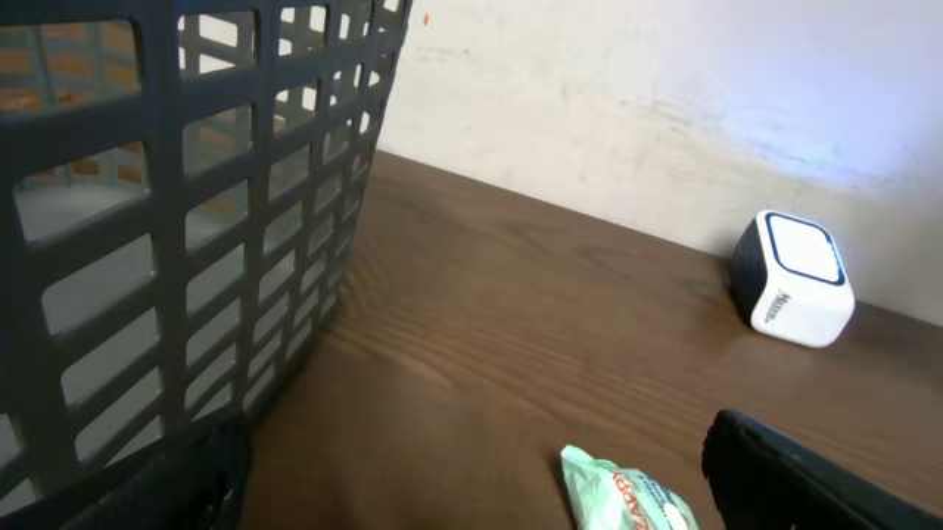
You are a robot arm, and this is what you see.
Is the grey basket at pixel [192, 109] positioned less than 0.062m from the arm's fingertips?
1: Yes 2: No
2: No
How far left/right must the TCP travel to sit in line with the teal packet?
1: right: 0.074m 2: left: 0.074m
1: right: 0.074m
How far in front of the tool tip does the teal packet sit along the gripper's pointing direction, ignoring sideways offset?
1: 0.091m 2: 0.060m
1: 0.091m
Need the vertical delta between the gripper's pointing axis and the teal packet in end-effector coordinates.
1: down: 0.138m 2: up: 0.138m
1: down: 0.138m
